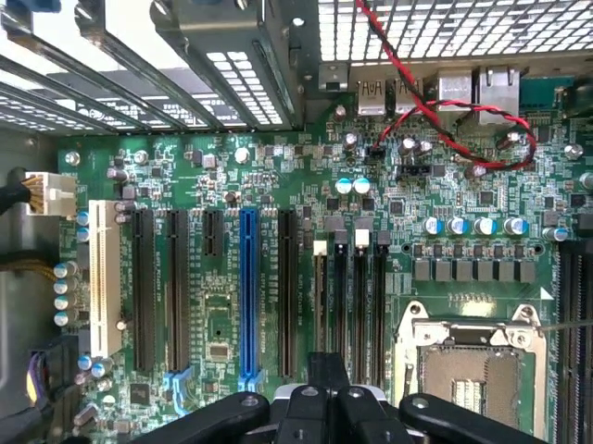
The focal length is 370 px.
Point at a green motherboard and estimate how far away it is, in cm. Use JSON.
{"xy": [237, 208], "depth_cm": 20.3}
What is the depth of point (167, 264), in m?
0.199
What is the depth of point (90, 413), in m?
0.210
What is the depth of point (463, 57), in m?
0.154
